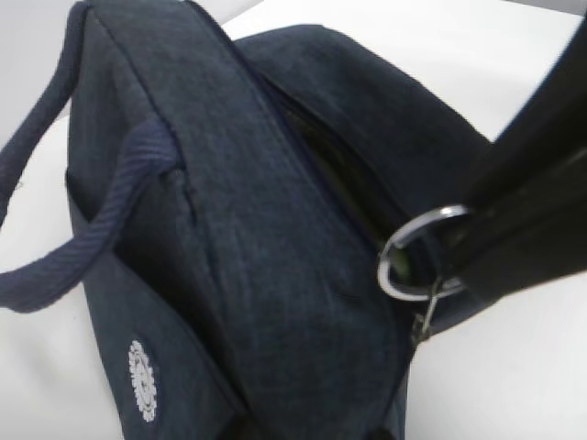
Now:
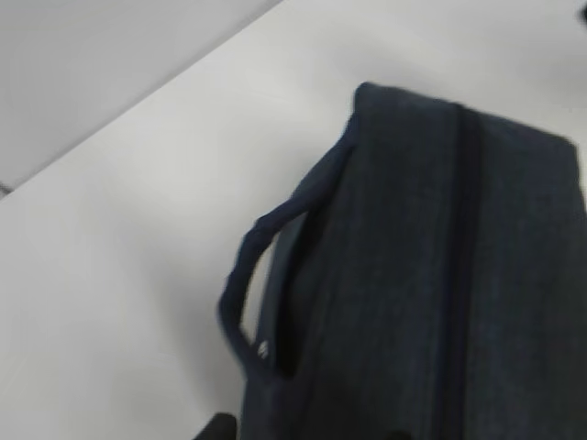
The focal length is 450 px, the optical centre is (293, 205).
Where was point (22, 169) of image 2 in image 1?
out of view
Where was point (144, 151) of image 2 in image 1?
out of view
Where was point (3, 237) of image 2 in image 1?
out of view
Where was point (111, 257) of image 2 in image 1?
out of view
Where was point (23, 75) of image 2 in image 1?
out of view
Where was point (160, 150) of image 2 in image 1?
out of view
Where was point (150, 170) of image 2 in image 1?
out of view
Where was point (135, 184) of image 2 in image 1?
out of view
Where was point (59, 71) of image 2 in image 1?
out of view
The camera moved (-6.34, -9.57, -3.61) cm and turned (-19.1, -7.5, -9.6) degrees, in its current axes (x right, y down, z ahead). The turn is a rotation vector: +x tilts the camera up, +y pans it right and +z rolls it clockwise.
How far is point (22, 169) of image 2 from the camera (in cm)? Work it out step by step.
Same point in image 1: out of view, so can't triangulate
Depth by eye ≈ 35.9 cm
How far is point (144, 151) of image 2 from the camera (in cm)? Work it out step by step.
Same point in image 1: out of view, so can't triangulate
Depth by eye ≈ 36.3 cm
